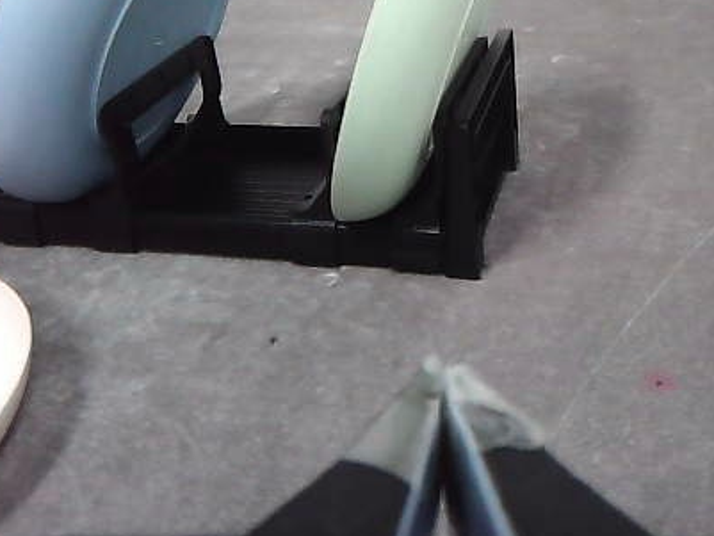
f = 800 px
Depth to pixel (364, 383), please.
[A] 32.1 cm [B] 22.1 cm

[A] 32.1 cm

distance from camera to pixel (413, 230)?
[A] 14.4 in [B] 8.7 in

[A] 14.4 in

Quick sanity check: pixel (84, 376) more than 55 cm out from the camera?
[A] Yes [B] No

[B] No

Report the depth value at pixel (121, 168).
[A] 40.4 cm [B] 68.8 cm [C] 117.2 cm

[A] 40.4 cm

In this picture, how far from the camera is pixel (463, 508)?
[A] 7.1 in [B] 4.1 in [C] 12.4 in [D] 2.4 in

[B] 4.1 in

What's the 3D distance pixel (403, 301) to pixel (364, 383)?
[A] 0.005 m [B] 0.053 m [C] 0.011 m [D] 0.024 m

[B] 0.053 m

